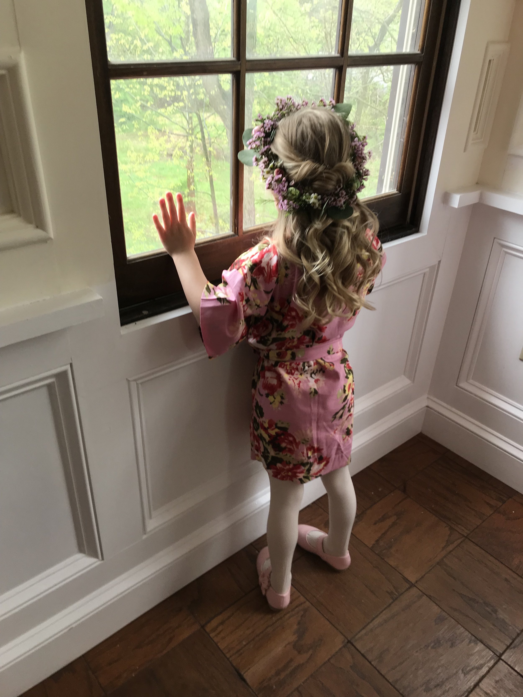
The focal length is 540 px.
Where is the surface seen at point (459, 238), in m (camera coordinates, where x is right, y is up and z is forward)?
(0.61, 0.34, 1.66)

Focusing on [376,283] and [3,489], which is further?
[376,283]

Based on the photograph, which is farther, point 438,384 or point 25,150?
point 438,384

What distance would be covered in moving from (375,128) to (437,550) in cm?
116

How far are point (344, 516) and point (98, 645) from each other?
26.1 inches

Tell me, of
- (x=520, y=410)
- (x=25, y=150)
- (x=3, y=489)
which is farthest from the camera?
(x=520, y=410)

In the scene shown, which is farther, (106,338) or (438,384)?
(438,384)

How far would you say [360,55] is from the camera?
1207 millimetres

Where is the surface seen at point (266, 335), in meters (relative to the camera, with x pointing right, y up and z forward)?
(0.01, 0.03, 1.12)

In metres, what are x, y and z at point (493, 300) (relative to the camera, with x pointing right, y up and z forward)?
(0.71, 0.15, 1.67)

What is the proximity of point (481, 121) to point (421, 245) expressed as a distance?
364 millimetres

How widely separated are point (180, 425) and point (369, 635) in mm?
700

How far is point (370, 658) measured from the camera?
4.21 ft

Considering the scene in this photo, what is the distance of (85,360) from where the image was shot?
99 cm

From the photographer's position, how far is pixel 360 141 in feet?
3.21

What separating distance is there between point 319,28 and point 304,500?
124 centimetres

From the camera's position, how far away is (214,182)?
112 cm

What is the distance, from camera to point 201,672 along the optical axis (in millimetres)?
1247

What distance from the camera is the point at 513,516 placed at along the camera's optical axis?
1.67m

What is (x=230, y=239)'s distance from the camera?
3.83 feet

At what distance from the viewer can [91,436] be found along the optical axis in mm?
1073

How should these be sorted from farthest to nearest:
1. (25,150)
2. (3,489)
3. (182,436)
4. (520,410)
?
(520,410)
(182,436)
(3,489)
(25,150)

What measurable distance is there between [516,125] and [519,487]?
1099mm
